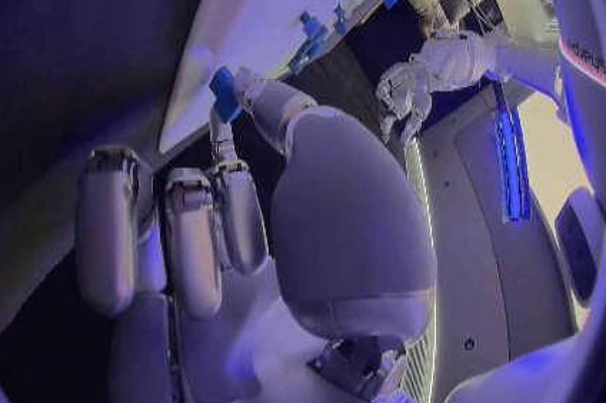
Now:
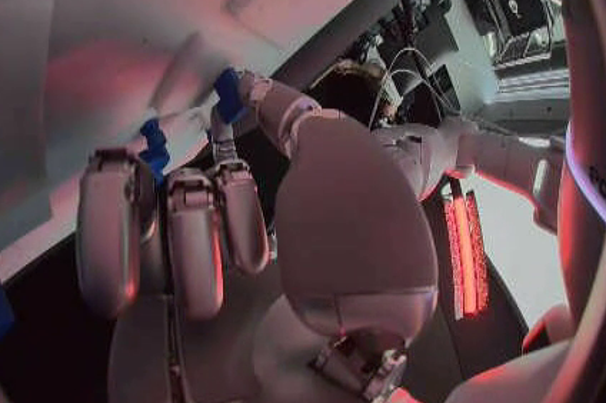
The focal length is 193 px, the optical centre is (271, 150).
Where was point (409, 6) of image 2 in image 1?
out of view
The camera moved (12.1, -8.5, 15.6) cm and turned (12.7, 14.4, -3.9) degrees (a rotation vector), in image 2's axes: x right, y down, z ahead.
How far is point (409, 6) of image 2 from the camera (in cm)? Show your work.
Match in image 1: out of view, so can't triangulate
Depth ≈ 45.8 cm
